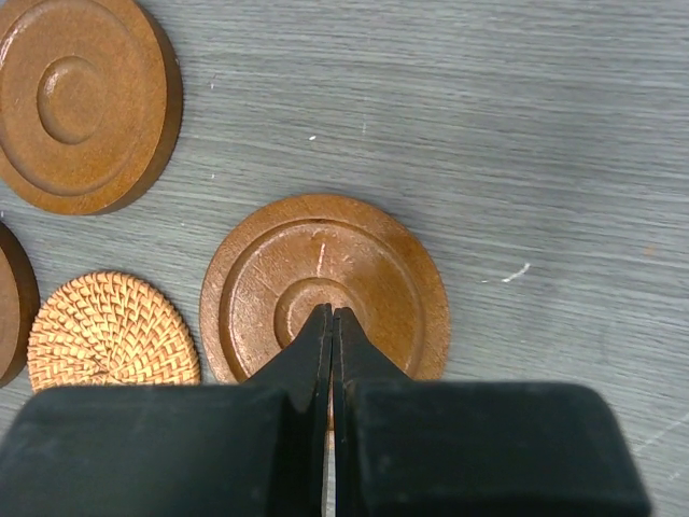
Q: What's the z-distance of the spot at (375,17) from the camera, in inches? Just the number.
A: 6.7
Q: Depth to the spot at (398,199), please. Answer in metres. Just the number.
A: 0.176
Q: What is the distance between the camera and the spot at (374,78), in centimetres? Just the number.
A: 17.3
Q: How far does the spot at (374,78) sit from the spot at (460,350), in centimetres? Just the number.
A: 11.8
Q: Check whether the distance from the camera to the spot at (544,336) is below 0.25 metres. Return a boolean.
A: True
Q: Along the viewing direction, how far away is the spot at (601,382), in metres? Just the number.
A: 0.165
